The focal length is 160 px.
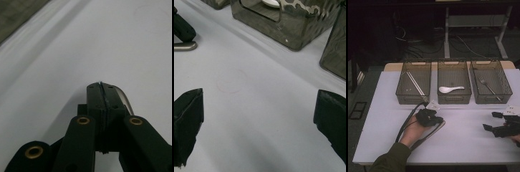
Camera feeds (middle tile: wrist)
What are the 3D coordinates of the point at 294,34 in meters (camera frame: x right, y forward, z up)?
(0.043, 0.205, 0.066)

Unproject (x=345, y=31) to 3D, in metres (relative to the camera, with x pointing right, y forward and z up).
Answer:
(0.083, 0.162, 0.053)

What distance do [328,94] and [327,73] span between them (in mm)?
118

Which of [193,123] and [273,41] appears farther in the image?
[273,41]

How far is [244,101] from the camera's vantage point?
175 millimetres

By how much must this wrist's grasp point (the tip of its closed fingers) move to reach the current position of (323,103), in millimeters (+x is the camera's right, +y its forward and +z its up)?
(39, -19, -4)

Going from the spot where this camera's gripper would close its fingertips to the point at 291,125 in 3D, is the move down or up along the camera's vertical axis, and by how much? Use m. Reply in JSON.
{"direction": "down", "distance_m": 0.033}

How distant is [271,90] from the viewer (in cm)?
18.4

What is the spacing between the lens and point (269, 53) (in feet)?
0.73

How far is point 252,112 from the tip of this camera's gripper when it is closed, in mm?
59

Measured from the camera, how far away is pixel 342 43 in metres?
0.17

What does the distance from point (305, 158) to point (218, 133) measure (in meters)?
0.08

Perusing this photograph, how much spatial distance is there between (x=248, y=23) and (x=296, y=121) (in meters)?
0.18

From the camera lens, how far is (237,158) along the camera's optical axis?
0.14m

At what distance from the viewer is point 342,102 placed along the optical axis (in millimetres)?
81

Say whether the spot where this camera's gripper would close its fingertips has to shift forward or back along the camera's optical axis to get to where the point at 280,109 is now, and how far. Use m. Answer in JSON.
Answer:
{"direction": "forward", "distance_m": 0.056}

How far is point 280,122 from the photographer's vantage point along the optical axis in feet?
0.52

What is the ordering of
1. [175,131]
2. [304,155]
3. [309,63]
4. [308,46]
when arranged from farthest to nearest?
[308,46], [309,63], [304,155], [175,131]

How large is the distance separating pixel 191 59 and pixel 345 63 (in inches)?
7.82

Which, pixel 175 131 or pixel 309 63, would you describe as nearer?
pixel 175 131

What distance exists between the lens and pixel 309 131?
0.15 metres

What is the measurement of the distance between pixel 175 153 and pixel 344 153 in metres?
0.08

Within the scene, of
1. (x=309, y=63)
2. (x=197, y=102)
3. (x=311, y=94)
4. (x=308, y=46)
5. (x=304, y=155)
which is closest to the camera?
(x=197, y=102)

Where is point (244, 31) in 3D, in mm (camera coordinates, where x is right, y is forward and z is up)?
(-26, 256, 90)

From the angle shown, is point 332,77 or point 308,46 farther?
point 308,46

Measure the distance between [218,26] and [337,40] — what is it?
0.633 ft

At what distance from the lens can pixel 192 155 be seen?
0.14 meters
